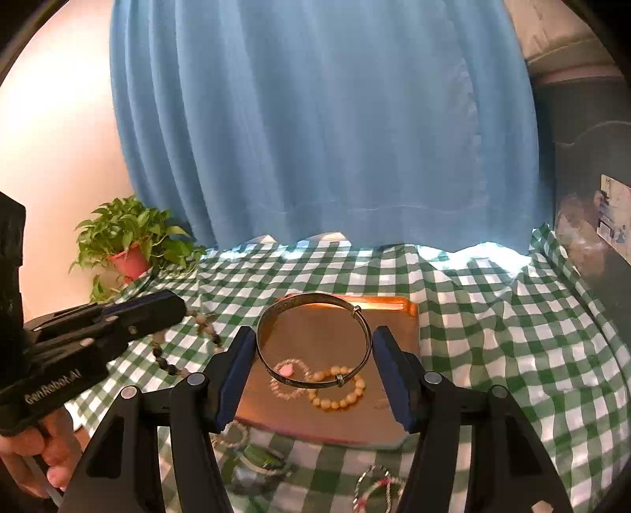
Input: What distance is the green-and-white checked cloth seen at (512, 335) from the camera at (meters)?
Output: 0.263
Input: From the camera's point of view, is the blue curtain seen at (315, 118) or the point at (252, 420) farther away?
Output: blue curtain seen at (315, 118)
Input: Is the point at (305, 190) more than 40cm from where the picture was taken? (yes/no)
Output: yes
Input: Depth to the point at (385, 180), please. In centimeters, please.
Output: 45.4
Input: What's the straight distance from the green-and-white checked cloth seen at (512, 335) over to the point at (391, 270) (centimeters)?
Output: 27.7
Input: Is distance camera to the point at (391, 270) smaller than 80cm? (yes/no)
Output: yes
